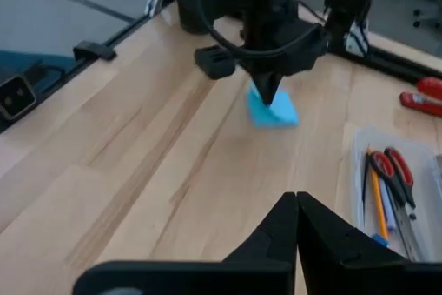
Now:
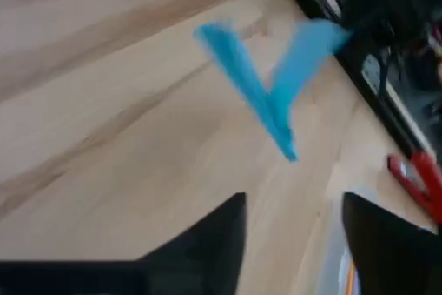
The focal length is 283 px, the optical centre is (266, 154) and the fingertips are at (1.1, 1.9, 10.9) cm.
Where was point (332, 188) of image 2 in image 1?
[347, 140]
